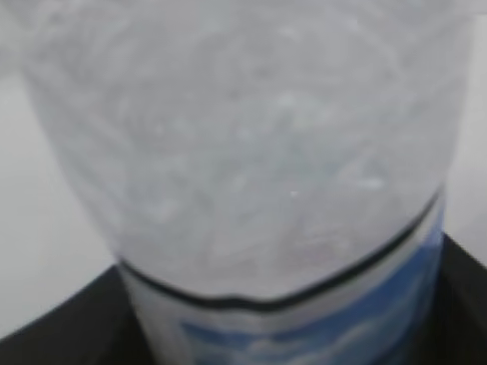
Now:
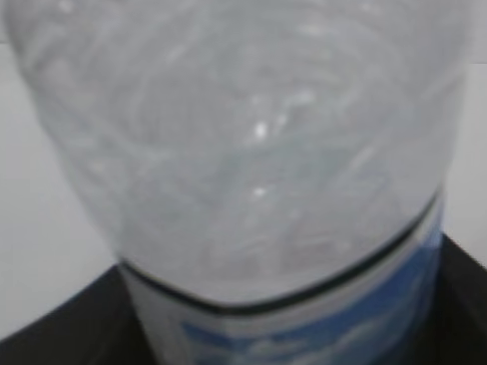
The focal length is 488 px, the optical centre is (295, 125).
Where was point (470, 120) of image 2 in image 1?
out of view
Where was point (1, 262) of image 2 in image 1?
[56, 262]
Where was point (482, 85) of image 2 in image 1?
out of view
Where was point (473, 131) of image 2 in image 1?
out of view
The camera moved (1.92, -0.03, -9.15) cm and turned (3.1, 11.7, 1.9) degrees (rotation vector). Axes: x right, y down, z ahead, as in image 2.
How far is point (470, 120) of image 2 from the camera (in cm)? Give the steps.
Match in image 1: out of view, so can't triangulate
Estimated depth ~ 39.7 cm
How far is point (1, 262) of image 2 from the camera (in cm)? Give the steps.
Match in image 1: (56, 262)
Lens distortion: small
Without the rotation = (56, 262) rotated by (-3.1, -11.7, -1.9) degrees = (-84, 323)
Parallax in x = -84 - 1 = -85 px
Pixels from centre = -84 - 295 = -379 px
Depth = (focal length * move right - pixels from centre * move ahead) / parallax = (488 * 1.92 - (-379) * (-9.15)) / (-85) = (936.96 - 3467.85) / (-85) = -2530.89 / (-85) = 29.8 cm
